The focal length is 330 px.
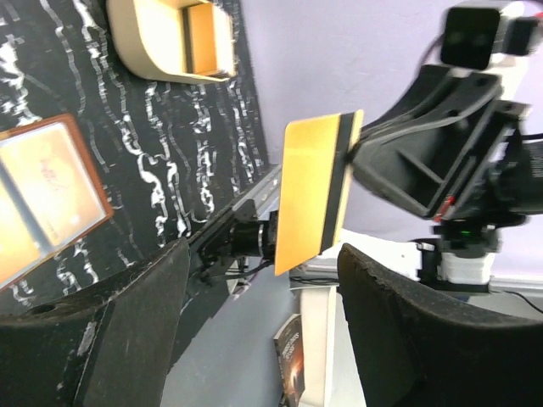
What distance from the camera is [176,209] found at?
440 millimetres

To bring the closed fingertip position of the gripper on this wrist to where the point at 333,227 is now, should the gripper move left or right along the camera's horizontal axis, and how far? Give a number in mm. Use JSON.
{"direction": "right", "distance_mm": 43}

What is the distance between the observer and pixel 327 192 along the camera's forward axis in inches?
7.13

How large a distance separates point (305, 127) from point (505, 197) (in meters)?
0.215

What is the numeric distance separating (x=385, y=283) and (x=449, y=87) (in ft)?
0.638

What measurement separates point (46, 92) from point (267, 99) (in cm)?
51.4

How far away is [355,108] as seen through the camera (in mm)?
691

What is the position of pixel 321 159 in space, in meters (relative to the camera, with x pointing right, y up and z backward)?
(0.028, 0.023, -0.166)

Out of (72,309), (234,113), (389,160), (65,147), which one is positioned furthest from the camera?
(234,113)

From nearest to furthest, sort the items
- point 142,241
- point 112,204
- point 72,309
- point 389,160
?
point 72,309 → point 389,160 → point 112,204 → point 142,241

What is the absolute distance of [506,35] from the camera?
22.4 cm

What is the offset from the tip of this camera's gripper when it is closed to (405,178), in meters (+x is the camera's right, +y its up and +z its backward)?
(0.091, 0.036, -0.061)

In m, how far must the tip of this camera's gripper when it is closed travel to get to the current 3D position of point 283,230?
0.028

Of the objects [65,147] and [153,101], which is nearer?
[65,147]

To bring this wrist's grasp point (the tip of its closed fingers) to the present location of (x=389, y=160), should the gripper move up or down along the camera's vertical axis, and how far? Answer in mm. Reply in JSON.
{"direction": "up", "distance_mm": 45}

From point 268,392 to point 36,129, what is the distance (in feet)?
2.236

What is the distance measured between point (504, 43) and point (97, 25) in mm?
355

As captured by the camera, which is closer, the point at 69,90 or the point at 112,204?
the point at 69,90

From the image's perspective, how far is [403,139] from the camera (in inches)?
7.58

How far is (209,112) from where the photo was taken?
20.40 inches

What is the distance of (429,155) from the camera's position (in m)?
0.217

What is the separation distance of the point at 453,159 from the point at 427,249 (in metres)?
0.335

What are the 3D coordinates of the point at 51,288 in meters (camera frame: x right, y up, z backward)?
(-0.182, -0.071, -0.280)

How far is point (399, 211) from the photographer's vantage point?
2.495ft

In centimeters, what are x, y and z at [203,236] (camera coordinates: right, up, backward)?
(-9.2, -4.5, -49.2)

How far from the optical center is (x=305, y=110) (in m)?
0.724
